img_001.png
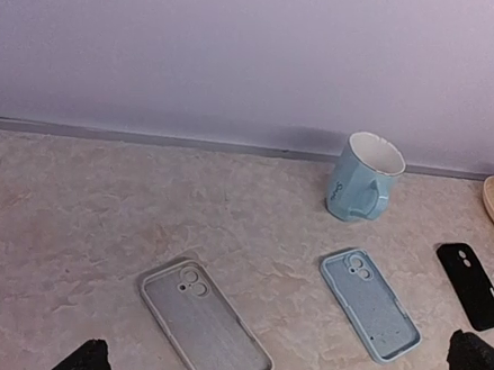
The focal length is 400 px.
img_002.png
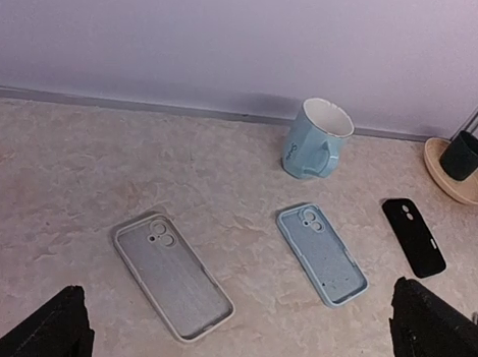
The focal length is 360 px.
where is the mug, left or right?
right
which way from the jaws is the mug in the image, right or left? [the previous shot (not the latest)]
right
